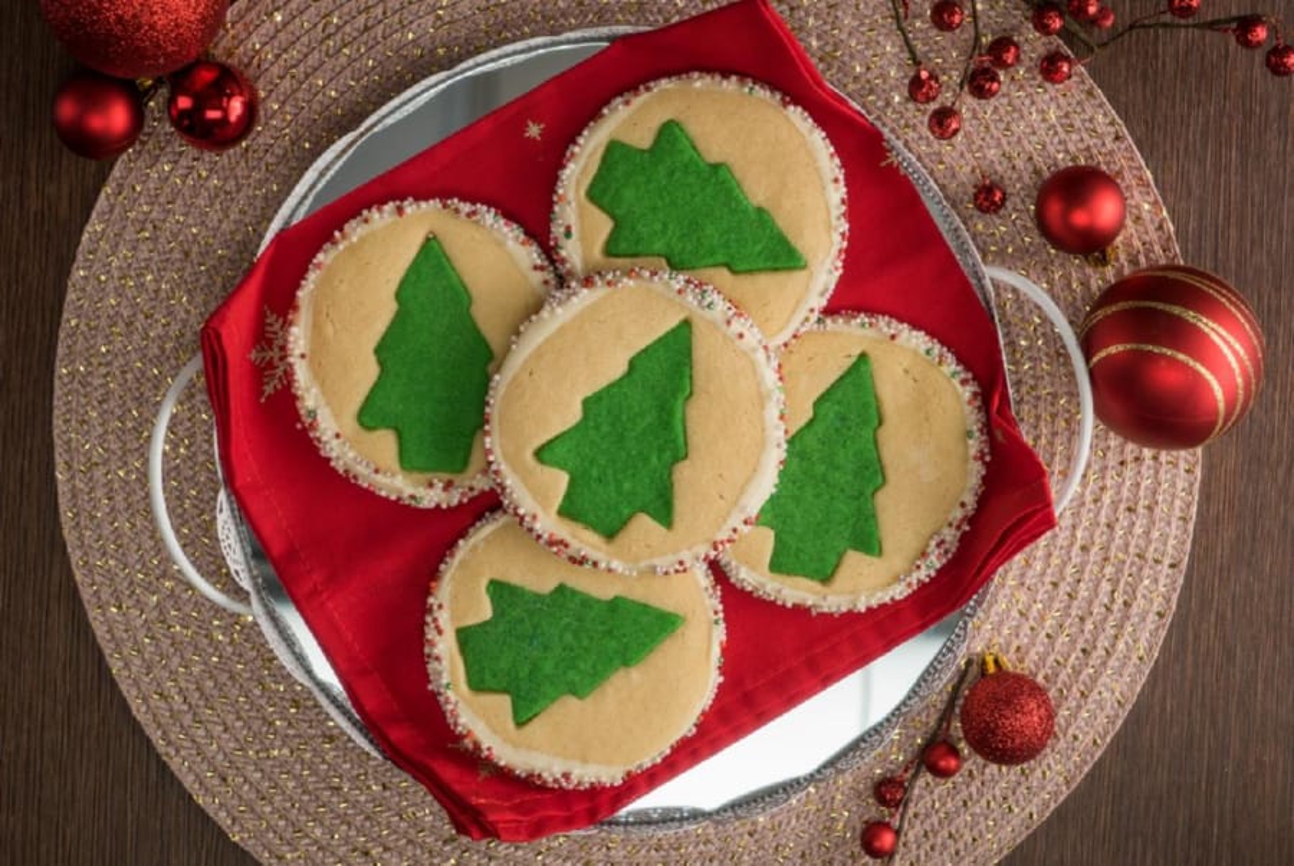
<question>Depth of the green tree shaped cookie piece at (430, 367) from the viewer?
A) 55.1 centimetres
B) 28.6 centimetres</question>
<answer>A</answer>
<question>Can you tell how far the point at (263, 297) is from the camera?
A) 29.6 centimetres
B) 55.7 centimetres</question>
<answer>B</answer>
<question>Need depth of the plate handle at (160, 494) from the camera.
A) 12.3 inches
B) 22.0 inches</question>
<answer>B</answer>
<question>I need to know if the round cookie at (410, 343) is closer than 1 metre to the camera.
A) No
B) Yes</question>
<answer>B</answer>
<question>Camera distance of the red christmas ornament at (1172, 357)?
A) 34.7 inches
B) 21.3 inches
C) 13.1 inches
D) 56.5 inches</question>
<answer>B</answer>
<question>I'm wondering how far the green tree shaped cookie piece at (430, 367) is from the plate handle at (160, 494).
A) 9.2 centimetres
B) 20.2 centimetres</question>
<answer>A</answer>
